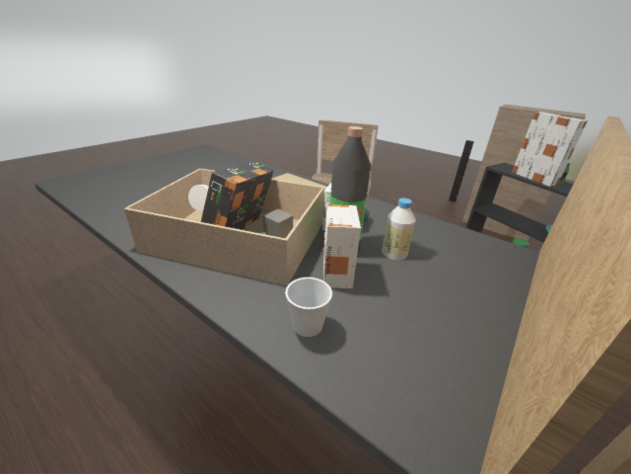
### For this photo, is the cup seen at (308,296) or the bottle seen at (398,231) closer to the camera? Format: JSON
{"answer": "cup"}

### Quick one: depth of the box seen at (340,245)? In cm, please. Format: JSON
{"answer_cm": 63.7}

### am i right that the cube seen at (278,223) is further from camera than the point at (339,156)
Format: JSON
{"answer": true}

### I'm trying to figure out if the point at (66,398) or the point at (270,279) is closer to the camera. Which? Format: JSON
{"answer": "point at (270,279)"}

### please estimate depth for the point at (177,188)
In cm, please. Format: JSON
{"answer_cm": 87.8}

### How far does the camera sit from the point at (61,427)? In cm, please. Format: JSON
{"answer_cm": 120.5}

